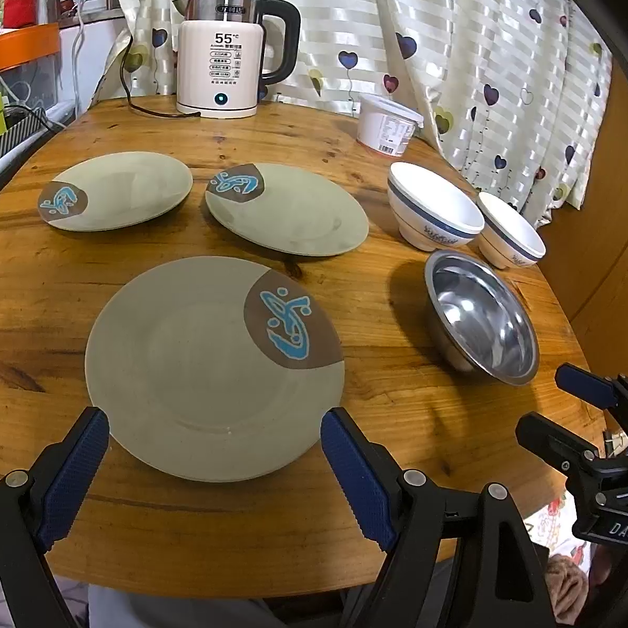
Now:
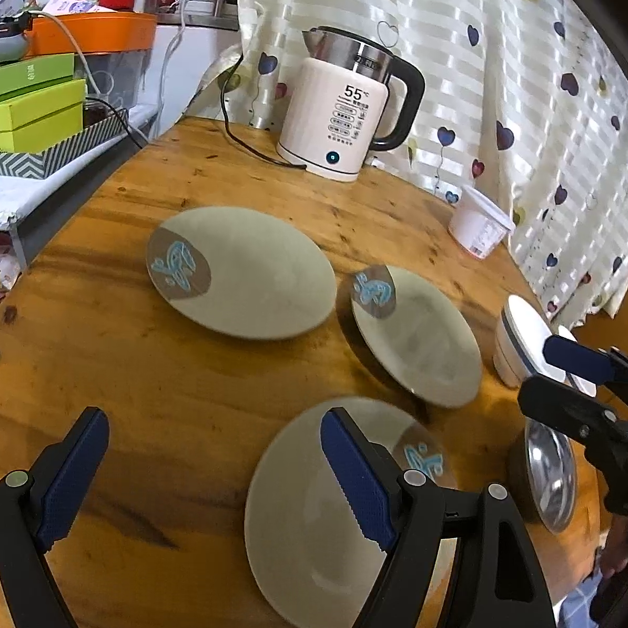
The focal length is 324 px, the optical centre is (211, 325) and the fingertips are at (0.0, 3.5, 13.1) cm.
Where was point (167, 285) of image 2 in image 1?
[50, 214]
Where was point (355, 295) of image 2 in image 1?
[210, 187]
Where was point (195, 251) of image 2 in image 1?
[77, 189]
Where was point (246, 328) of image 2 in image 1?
[109, 224]
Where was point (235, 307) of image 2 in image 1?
[103, 216]
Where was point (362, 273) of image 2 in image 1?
[223, 172]
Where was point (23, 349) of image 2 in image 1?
out of view
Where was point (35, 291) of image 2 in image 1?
out of view
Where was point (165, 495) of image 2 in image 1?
[39, 353]
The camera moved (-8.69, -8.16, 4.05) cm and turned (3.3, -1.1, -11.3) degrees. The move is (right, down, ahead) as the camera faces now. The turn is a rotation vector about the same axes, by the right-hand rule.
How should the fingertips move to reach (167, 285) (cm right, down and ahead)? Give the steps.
In image 1: (50, 214)
Lens distortion: too large to triangulate
Depth by eye ≈ 21.5 cm
Right of the camera = (x - centre x) · depth / focal length = (167 - 211) · 21.5 / 324 = -2.9 cm
Down from the camera = (y - centre y) · depth / focal length = (285 - 325) · 21.5 / 324 = -2.7 cm
From the fingertips = (right, down, depth) - fingertips = (-2.9, -2.7, 21.5) - (0.0, 3.5, 13.1) = (-2.9, -6.2, 8.4) cm
Between the fingers? no
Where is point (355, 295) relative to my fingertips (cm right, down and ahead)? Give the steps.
In image 1: (210, 187)
Lens distortion: too large to triangulate
Depth by eye ≈ 23.8 cm
Right of the camera ≈ 11.4 cm
Down from the camera ≈ -2.4 cm
From the fingertips = (right, down, depth) - fingertips = (11.4, -2.4, 23.8) - (0.0, 3.5, 13.1) = (11.4, -5.9, 10.7) cm
Between the fingers? no
